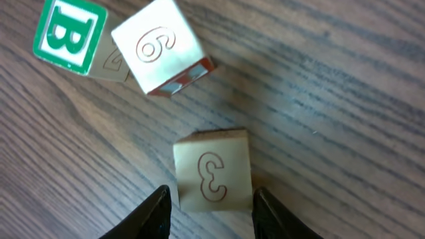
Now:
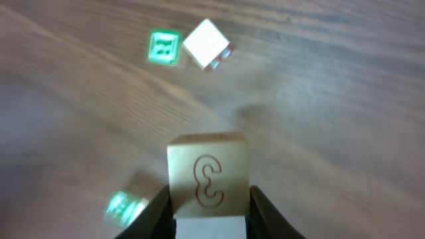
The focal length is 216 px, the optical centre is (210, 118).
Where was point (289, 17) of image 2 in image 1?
[325, 30]
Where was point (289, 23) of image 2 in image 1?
[324, 41]
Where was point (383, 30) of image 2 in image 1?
out of view
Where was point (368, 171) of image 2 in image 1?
out of view
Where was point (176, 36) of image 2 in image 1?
[95, 16]
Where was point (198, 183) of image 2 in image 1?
moved
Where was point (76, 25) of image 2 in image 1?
out of view
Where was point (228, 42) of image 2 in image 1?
[202, 53]
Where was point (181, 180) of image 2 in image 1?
moved
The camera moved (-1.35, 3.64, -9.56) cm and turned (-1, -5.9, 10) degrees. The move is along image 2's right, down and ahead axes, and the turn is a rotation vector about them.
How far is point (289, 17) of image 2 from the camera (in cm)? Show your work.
Same point in image 1: (325, 30)
Lens distortion: small
With the camera's turn undone = (325, 30) rotated by (1, 5.9, -10) degrees = (337, -2)
Shift in x = 337 - 289 = 48 px
Pixels from centre = 337 - 210 = 127 px
Depth = (focal length * move right - pixels from centre * move ahead) / shift = (216 * (-1.35) - 127 * (-9.56)) / 48 = (-291.6 - (-1214.12)) / 48 = 922.52 / 48 = 19.2 cm
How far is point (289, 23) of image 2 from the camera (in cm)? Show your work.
Same point in image 1: (324, 41)
Lens distortion: small
With the camera's turn undone = (324, 41) rotated by (1, 5.9, -10) degrees = (338, 10)
Shift in x = 338 - 289 = 49 px
Pixels from centre = 338 - 210 = 128 px
Depth = (focal length * move right - pixels from centre * move ahead) / shift = (216 * (-1.35) - 128 * (-9.56)) / 49 = (-291.6 - (-1223.68)) / 49 = 932.08 / 49 = 19.0 cm
